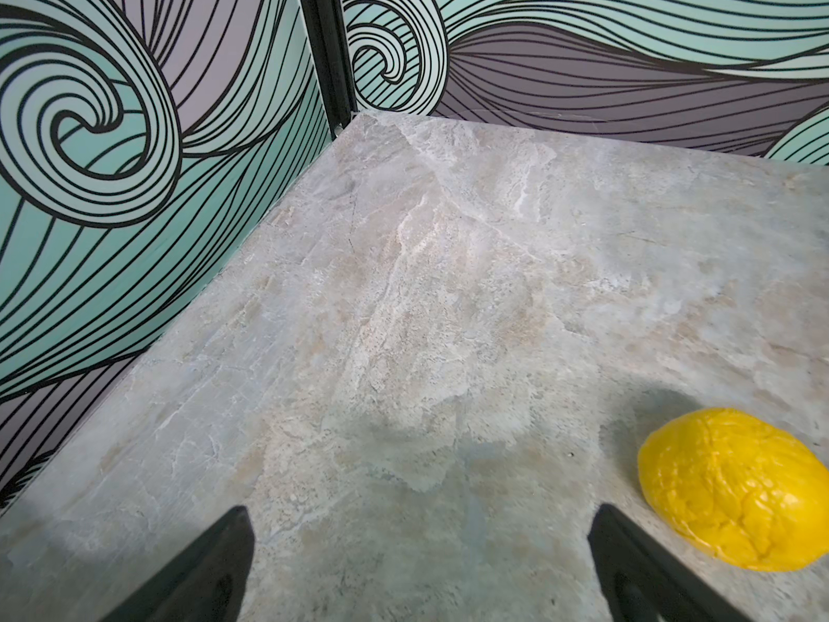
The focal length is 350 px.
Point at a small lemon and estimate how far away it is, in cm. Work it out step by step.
Pixel: (736, 483)
Edge pixels: (712, 555), (772, 426)
Size in the image = √((772 − 712)² + (555 − 426)²) = 142 px
Physical size ≈ 5.0 cm
Distance = focal length × physical size / size in the image = 350 × 5.0 / 142 = 12.3 cm
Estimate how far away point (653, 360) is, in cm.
20.4
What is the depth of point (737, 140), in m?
0.338
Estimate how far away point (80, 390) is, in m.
0.242
